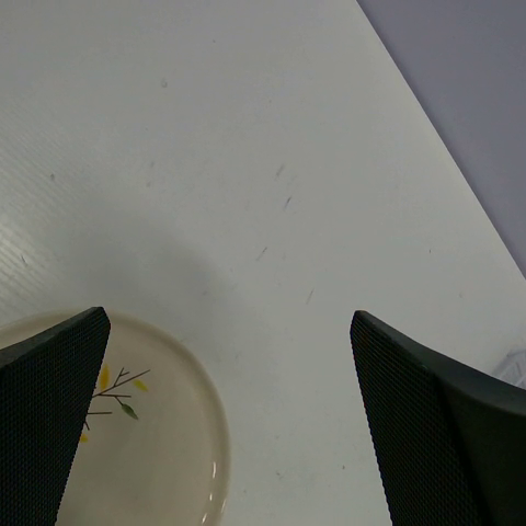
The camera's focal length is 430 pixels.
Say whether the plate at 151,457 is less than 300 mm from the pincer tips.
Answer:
yes
